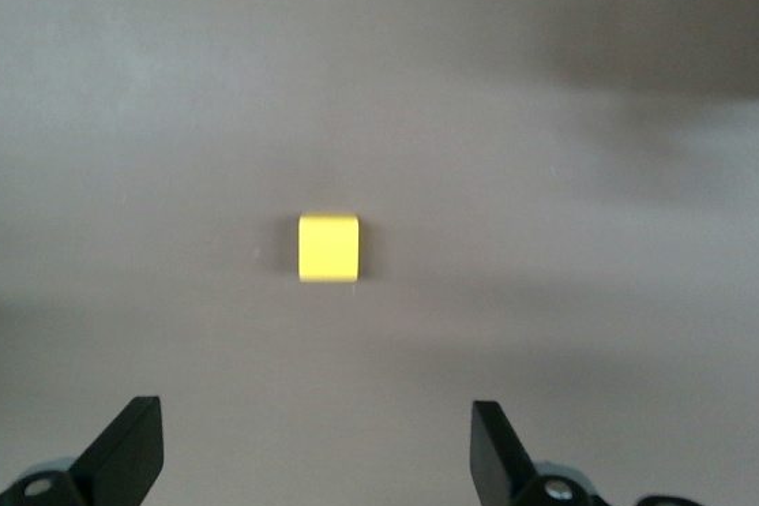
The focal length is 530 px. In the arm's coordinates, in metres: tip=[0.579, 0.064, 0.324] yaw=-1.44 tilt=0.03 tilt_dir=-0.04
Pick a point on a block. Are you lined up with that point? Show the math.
Block: pixel (327, 236)
Going straight down, the gripper lands at: (338, 263)
Gap right in the image ≈ -0.009 m
Gap up in the image ≈ 0.022 m
Image right, in the arm's axes = (cos(yaw), sin(yaw)) = (cos(-1.44), sin(-1.44)) = (0.130, -0.991)
Image up, in the arm's axes = (-sin(yaw), cos(yaw)) = (0.991, 0.130)
Move = gap right × image right + gap up × image up = -0.009 × (0.130, -0.991) + 0.022 × (0.991, 0.130) = (0.021, 0.012) m
Target = tip + move = (0.579, 0.064) + (0.021, 0.012) = (0.600, 0.076) m
Distance to move = √(0.021² + 0.012²) = 0.024 m
Lined up (within 0.02 m)? 0.024 ≥ 0.02, so no
